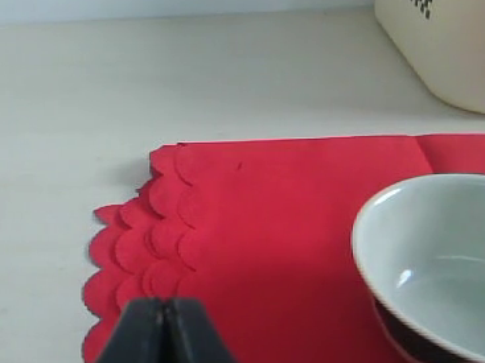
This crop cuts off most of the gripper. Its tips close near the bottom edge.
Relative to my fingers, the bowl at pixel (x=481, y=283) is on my right.
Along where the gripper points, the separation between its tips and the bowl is 19 centimetres.
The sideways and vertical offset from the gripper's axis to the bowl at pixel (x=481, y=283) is 16 centimetres to the right and 9 centimetres down.
